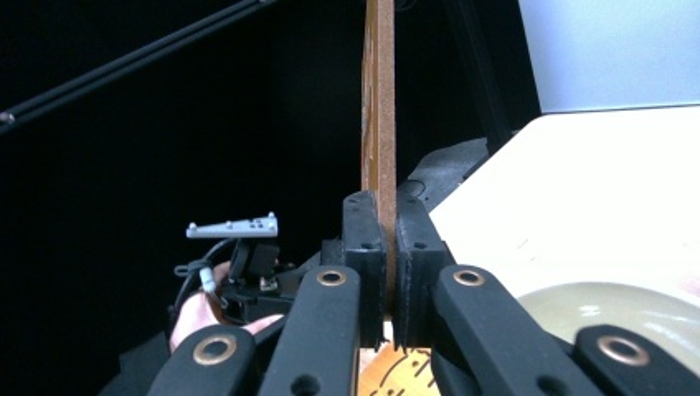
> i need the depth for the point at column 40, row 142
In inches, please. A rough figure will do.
35 in.
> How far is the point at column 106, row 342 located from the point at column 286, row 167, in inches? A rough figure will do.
30 in.
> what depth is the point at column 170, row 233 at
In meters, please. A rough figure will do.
1.10 m.
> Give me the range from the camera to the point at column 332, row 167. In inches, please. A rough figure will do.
54 in.
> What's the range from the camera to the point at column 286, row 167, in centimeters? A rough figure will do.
127 cm.
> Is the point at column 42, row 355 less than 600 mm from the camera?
No.
